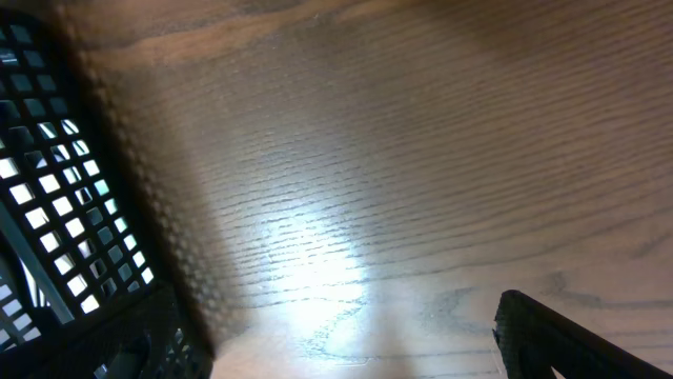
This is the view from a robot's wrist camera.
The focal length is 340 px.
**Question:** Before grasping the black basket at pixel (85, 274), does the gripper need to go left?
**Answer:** yes

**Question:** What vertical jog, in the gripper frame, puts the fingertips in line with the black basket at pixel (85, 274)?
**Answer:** The up/down move of the end effector in its own frame that lines it up with the black basket at pixel (85, 274) is 3.8 centimeters down.

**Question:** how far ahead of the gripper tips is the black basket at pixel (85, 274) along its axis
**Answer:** The approach depth from the fingertips to the black basket at pixel (85, 274) is about 6.3 centimeters.

